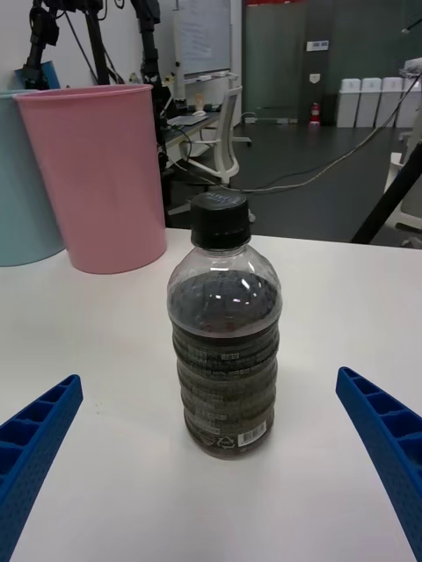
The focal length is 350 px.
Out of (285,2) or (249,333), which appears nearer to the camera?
(249,333)

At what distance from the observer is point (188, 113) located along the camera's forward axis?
273.3cm

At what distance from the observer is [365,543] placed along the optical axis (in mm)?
199

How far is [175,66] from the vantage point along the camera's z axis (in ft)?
9.70

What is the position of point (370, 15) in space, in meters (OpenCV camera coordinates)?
(2.360, -3.903, 4.944)

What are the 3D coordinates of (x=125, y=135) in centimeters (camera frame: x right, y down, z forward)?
(-9.5, -17.2, 39.6)

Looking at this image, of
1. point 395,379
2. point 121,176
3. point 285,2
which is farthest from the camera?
point 285,2

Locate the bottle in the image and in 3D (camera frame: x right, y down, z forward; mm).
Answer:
[225,338], at (9, 29, 183)

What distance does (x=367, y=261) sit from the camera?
1.552ft

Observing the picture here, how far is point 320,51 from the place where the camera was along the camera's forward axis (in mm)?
5407

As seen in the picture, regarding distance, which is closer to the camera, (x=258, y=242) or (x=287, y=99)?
(x=258, y=242)

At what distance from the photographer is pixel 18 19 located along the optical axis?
5.693 ft

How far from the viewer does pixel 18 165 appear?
453 mm

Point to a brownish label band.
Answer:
[225,385]

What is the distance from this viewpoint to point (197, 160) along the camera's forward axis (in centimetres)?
258.2

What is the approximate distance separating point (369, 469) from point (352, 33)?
659.9 centimetres

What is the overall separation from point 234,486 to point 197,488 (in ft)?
0.08

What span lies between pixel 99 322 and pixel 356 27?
6.52 meters

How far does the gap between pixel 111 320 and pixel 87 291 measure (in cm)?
7.8
